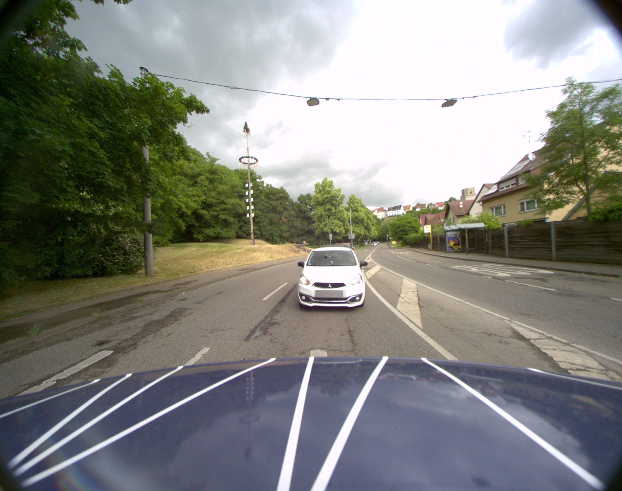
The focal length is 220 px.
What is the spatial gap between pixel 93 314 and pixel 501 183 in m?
38.1

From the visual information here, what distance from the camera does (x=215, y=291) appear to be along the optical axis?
27.5ft

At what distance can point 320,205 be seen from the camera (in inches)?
1829

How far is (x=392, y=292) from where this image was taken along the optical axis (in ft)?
24.1

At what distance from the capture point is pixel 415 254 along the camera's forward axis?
25.6 metres

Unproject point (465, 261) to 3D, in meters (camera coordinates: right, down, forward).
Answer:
(11.01, 0.99, 15.67)

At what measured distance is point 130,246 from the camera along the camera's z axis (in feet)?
36.0

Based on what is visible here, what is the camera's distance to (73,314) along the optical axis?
18.5ft

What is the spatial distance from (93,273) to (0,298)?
10.7 ft

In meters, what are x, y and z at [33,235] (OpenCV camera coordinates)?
(-7.39, -0.32, 5.79)

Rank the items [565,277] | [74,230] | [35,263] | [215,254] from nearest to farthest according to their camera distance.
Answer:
1. [35,263]
2. [74,230]
3. [565,277]
4. [215,254]

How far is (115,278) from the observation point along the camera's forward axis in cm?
1009

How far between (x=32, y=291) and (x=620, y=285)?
19655 mm

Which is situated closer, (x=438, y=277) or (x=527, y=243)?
(x=438, y=277)

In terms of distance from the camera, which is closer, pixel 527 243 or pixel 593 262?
pixel 593 262

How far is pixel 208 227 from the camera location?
127 feet

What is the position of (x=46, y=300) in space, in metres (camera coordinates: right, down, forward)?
(-8.28, 1.64, 6.81)

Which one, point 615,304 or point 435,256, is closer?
point 615,304

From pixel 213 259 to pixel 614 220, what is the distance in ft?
72.2

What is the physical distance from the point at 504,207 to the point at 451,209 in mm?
26634

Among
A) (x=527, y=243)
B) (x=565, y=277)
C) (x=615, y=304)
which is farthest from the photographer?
(x=527, y=243)

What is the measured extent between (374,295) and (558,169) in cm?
1225

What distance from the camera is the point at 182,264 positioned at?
14.7m
